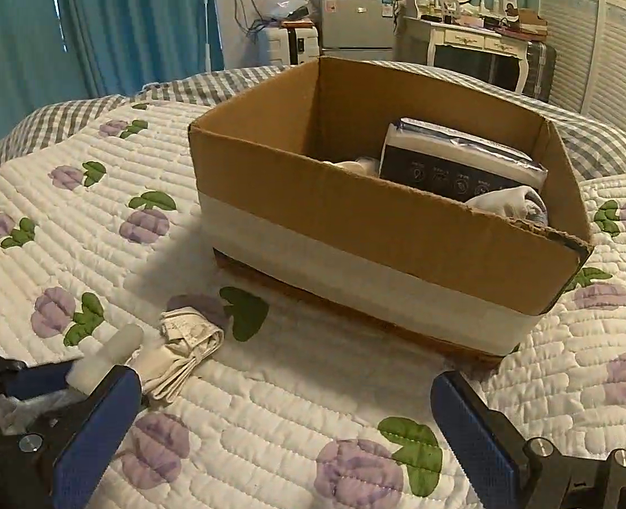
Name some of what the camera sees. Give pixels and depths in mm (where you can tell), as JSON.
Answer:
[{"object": "cardboard box", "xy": [379, 223], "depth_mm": 155}, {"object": "white quilt", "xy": [288, 455], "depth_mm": 153}, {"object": "dresser", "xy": [475, 43], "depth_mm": 1580}, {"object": "dark packet", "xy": [458, 167], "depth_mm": 216}, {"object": "grey checked blanket", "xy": [6, 156]}]

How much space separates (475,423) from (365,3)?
6.366 ft

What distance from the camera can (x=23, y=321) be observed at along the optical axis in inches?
7.61

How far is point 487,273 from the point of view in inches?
5.80

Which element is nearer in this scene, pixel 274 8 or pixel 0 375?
pixel 0 375

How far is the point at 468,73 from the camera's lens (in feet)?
6.584

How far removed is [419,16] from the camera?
160.6cm

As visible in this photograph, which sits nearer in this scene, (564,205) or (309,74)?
(564,205)

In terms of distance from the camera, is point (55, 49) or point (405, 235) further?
point (55, 49)

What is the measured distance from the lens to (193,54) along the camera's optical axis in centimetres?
178.9

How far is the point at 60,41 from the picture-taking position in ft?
4.361

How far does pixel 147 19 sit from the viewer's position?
1560mm

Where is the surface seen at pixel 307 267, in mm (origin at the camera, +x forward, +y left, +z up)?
(195, 3, -7)

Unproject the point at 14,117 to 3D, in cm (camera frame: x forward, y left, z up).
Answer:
(99.5, 126.2, 61.5)

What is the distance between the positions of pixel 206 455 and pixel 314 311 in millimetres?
111

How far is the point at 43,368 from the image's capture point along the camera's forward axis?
0.141 m

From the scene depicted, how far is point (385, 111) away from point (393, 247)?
0.622 feet

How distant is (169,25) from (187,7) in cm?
15.4
